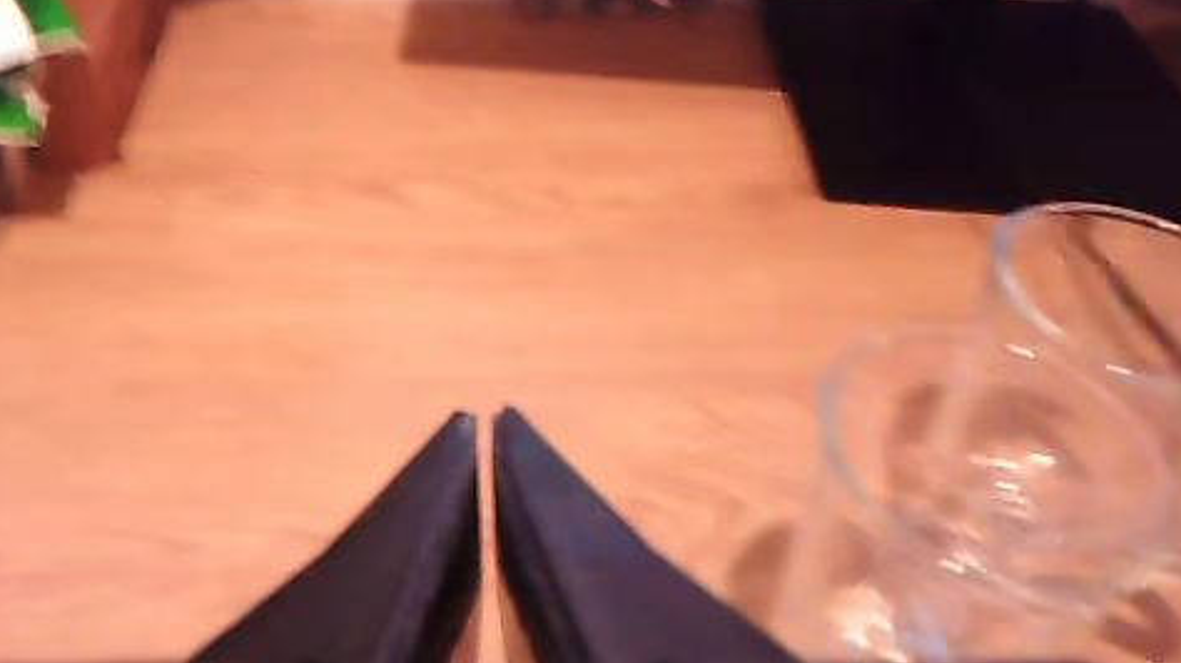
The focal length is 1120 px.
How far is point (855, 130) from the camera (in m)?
0.493
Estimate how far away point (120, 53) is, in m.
0.454
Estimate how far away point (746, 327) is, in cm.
39.6
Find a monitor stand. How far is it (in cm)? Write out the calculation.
Location: (945, 98)
Opposite edges: (772, 51), (1169, 78)
Size in pixels = sqrt((1169 - 772)^2 + (78 - 51)^2) = 398 px
Actual size ≈ 18.8 cm
Distance = focal length * actual size / size in pixels = 1120 * 18.8 / 398 = 52.9 cm
